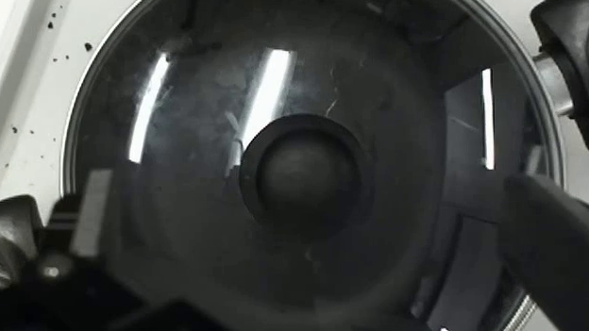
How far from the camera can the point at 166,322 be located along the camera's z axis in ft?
0.313

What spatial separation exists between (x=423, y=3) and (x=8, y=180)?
295mm

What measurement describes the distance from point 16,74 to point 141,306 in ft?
1.302

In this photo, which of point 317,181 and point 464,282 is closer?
point 317,181

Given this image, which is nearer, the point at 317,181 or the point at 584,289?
the point at 584,289

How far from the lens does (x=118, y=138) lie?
386 mm

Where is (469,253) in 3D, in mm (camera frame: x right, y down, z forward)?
(91, 46, 394)

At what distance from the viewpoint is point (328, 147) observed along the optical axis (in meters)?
0.307

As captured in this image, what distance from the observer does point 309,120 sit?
1.030ft

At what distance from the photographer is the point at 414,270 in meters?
0.405

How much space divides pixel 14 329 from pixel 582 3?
1.092ft

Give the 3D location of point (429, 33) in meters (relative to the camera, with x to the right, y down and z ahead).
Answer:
(0.071, -0.071, 0.381)

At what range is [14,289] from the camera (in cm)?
11.3

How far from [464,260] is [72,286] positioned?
12.37 inches

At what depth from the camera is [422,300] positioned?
15.79 inches

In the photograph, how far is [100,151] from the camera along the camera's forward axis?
375 millimetres

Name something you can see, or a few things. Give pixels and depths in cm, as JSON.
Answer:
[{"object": "knob", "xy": [310, 175], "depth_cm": 30.4}]

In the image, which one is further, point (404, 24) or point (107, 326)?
point (404, 24)
